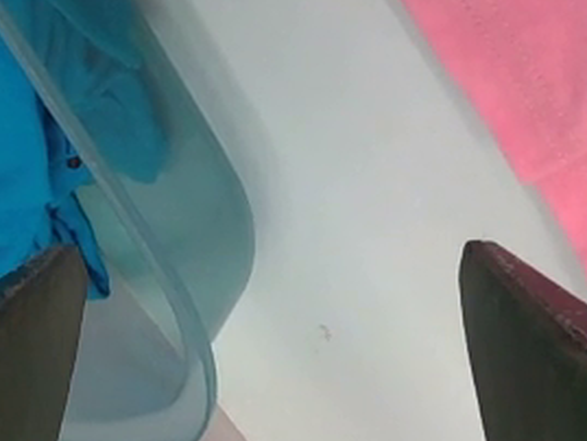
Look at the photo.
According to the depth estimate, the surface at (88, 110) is 31.5 centimetres from the camera.
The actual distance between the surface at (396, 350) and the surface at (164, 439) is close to 9.5 centimetres.
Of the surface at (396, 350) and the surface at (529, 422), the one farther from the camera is the surface at (396, 350).
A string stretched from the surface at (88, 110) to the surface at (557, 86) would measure 17.2 centimetres.
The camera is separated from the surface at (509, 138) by 24.0 centimetres.
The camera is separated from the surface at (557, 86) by 22.6 centimetres.
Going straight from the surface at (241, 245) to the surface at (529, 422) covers 22.1 centimetres.
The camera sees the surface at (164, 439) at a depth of 31.7 centimetres.
